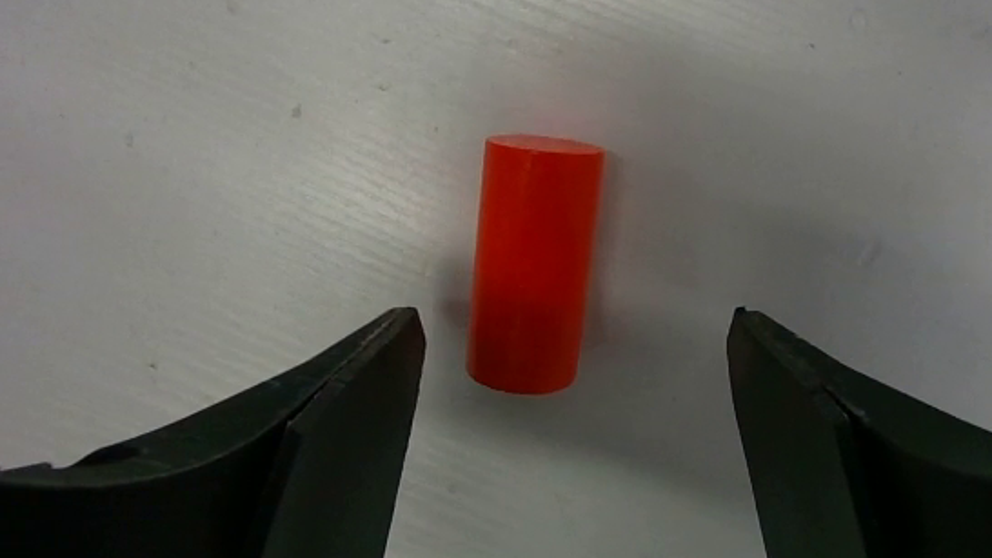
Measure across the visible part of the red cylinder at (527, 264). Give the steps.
Physical span ≈ 2.3 cm
Edges: (474, 258), (588, 271)
Span in pixels = √((588 − 474)² + (271 − 258)²) = 115 px
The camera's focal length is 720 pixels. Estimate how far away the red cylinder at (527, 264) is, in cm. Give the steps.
Distance = focal length × physical span / span in pixels = 720 × 2.3 / 115 = 14.4 cm
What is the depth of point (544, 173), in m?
0.135
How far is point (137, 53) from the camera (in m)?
0.153
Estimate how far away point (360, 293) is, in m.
0.164
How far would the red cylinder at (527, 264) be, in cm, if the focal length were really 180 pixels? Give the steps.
Distance = focal length × physical span / span in pixels = 180 × 2.3 / 115 = 3.6 cm
